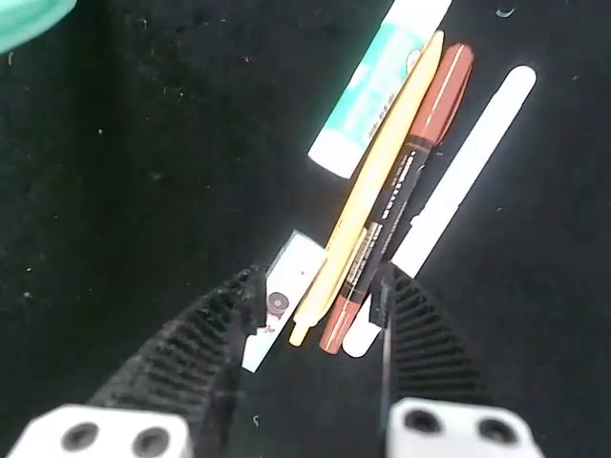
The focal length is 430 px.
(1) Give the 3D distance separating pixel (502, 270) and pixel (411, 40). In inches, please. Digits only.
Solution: 4.3
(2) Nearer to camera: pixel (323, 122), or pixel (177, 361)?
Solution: pixel (177, 361)
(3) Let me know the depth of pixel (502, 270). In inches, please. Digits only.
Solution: 7.8
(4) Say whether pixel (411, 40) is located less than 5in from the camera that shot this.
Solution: nope
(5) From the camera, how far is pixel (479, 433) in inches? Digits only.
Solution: 2.9
